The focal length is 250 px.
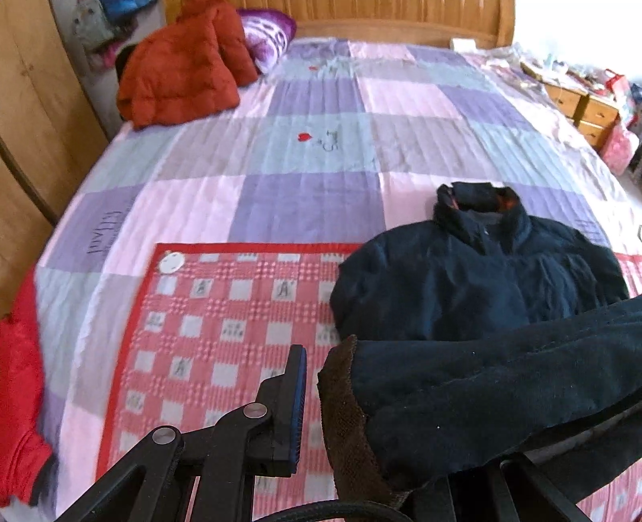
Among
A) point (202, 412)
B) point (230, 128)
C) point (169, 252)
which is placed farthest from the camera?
point (230, 128)

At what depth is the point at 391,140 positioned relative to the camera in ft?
1.833

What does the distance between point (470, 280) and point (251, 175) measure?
1.534ft

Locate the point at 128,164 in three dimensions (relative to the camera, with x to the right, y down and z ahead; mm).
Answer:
(-569, -301, 576)

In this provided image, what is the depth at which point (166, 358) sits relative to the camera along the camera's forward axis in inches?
12.63

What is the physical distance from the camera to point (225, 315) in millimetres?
359

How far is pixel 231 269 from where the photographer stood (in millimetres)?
408

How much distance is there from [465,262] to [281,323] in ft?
0.975

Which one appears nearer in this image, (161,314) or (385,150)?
(161,314)

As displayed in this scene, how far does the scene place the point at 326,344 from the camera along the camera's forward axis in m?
0.336

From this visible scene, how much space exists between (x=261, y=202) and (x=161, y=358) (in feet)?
1.099

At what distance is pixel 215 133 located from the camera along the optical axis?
0.603 metres

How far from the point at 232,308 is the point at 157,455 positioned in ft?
1.071

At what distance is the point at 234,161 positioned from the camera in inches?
21.49

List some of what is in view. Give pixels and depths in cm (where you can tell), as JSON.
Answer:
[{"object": "purple pillow", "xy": [264, 36]}, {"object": "orange-red puffer coat", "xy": [185, 64]}, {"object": "red checked mat", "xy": [225, 321], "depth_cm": 35.4}, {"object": "bed", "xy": [304, 160], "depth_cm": 53.7}, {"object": "dark navy jacket", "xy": [474, 276], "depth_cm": 34.8}]

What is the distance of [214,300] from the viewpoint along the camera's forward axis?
0.372 metres

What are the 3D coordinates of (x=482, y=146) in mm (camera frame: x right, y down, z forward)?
(449, -326, 548)

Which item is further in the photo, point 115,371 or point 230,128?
point 230,128
